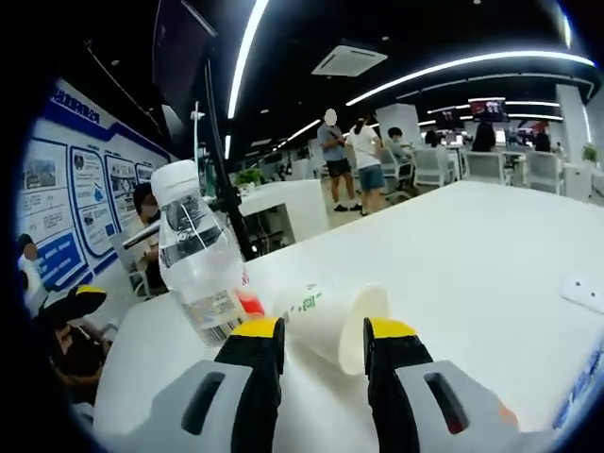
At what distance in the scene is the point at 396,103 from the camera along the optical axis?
4.116 meters

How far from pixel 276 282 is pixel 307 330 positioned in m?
0.186

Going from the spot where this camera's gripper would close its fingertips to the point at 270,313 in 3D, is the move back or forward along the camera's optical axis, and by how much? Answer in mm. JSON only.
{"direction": "forward", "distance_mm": 95}

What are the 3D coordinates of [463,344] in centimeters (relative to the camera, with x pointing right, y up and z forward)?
(12.2, -9.9, 11.7)

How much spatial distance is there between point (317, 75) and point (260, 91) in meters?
1.214

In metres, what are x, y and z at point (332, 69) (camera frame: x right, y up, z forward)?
(0.188, 2.809, 2.660)

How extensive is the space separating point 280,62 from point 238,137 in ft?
8.031

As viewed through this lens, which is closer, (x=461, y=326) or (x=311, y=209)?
(x=461, y=326)

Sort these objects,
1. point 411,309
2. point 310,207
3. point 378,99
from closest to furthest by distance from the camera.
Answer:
point 411,309 < point 310,207 < point 378,99

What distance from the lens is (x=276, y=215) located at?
202.6 centimetres

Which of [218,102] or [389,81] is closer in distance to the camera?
[218,102]

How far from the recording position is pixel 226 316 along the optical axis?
0.096 meters

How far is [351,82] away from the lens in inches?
139.47

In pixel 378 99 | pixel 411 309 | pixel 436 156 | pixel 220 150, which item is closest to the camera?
pixel 411 309

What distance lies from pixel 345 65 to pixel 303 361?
150.86 inches

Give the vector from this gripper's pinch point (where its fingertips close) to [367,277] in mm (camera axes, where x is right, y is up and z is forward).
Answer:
(50, -9, 129)

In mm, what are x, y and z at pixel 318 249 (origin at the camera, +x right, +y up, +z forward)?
(-6, -37, 375)

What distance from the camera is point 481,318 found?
0.434 feet

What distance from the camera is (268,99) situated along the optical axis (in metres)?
3.693

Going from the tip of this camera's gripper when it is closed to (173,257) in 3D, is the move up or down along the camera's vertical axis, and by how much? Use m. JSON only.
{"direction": "up", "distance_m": 0.041}

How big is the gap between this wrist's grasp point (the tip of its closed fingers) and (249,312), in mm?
59

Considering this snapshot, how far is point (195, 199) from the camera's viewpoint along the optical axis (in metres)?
0.096

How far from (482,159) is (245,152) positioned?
16.118 feet

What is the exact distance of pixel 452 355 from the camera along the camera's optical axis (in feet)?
0.371

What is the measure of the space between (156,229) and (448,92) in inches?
227.62

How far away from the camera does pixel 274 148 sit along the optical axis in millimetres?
4765

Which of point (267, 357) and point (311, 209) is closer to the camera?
point (267, 357)
